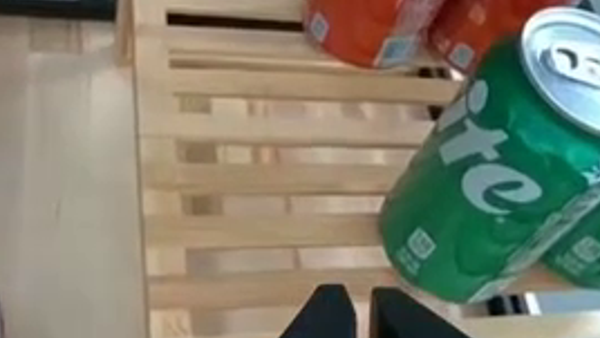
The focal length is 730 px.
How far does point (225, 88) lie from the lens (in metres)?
0.350

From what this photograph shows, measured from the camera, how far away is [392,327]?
88mm

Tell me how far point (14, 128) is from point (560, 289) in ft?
1.206

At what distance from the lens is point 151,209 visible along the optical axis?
1.005ft

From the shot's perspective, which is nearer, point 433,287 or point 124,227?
point 433,287

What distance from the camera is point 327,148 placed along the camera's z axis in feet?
1.185

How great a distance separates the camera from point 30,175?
19.13 inches

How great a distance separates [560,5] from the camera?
0.342 meters

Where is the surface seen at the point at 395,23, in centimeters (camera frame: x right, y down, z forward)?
(4.5, -6.8, 34.4)

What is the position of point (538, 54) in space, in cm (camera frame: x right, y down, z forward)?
(7.6, -3.6, 23.1)

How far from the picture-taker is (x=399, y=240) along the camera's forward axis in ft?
0.985

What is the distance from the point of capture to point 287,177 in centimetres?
33.3

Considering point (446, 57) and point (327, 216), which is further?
point (446, 57)

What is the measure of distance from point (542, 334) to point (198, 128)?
0.589 ft

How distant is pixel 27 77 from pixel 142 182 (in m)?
0.262

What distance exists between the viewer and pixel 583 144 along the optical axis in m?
0.224

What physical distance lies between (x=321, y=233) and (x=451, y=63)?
128 millimetres

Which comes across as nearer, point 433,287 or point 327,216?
point 433,287

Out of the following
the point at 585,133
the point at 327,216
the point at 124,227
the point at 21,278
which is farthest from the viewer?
the point at 124,227

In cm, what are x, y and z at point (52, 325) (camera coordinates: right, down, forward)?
(-14.8, 9.4, 43.5)

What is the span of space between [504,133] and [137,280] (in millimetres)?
298

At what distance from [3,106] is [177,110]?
0.753ft

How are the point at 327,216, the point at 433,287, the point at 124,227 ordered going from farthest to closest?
the point at 124,227, the point at 327,216, the point at 433,287
